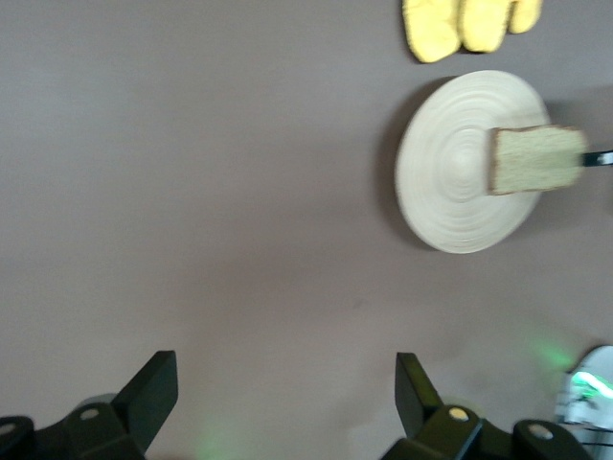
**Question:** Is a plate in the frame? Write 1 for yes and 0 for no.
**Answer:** 1

